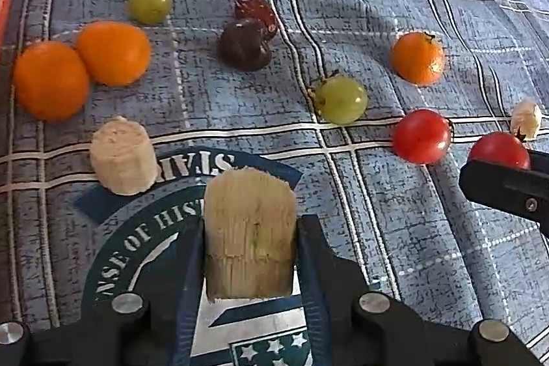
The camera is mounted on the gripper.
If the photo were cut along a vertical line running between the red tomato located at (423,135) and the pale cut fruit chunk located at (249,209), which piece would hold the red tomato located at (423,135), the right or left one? right
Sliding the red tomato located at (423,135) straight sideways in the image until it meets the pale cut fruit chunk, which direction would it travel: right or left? left
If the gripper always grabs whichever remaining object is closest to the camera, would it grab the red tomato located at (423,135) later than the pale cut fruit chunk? yes
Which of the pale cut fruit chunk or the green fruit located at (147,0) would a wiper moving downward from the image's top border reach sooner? the green fruit
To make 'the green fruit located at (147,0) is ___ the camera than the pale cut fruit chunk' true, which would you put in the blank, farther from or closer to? farther from
